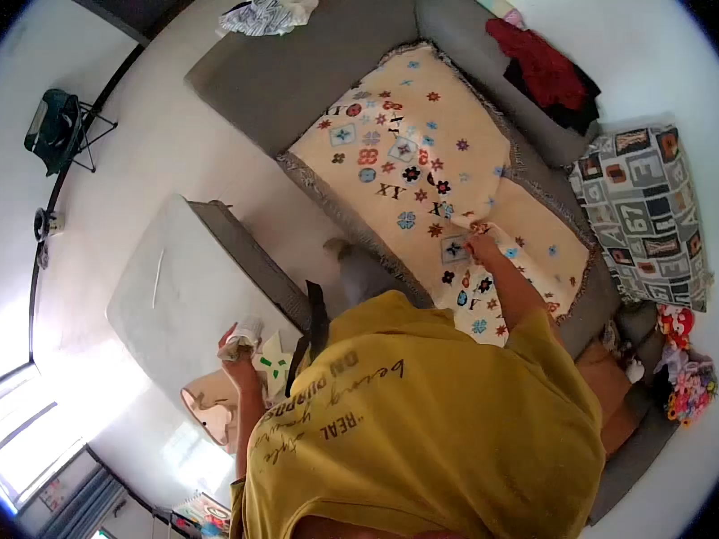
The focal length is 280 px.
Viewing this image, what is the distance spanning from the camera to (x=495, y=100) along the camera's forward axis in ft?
2.555

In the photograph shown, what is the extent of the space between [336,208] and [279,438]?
730 millimetres

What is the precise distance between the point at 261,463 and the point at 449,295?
0.747m

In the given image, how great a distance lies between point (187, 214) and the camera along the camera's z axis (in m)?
0.788

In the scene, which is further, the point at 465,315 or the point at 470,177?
the point at 465,315

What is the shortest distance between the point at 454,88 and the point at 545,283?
2.483 feet

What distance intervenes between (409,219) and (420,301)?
26.4 cm

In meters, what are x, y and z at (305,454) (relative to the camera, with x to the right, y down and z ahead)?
(-0.048, 0.166, 0.205)

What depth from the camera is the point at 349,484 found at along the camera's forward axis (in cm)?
16.5

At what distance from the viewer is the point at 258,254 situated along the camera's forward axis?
1.052 metres

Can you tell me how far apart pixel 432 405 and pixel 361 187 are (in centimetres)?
75.6

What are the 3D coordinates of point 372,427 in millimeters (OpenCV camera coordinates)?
(11, 127, 197)

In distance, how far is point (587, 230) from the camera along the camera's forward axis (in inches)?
32.29

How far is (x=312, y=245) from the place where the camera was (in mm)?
1255

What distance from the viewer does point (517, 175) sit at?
785mm

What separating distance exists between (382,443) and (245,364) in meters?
0.392

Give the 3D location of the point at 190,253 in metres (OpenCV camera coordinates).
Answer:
(-0.566, -0.053, 0.803)

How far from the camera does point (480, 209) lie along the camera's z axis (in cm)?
73.8

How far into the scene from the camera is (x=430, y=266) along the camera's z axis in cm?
84.9
